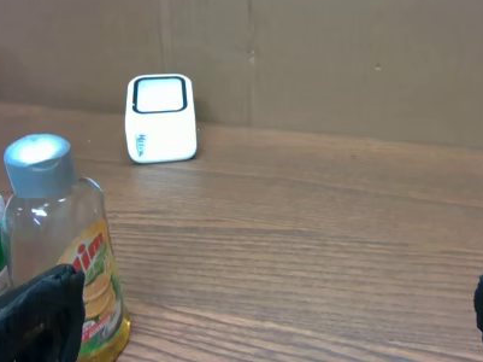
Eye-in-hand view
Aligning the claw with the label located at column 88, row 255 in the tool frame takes 4.7 inches left and 3.3 inches down.
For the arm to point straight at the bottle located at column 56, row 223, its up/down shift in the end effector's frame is 2.3 inches down.
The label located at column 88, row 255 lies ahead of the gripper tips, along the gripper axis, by 4.3 inches.
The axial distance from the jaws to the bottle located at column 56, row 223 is 4.1 inches.
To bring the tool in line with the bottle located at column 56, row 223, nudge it left.
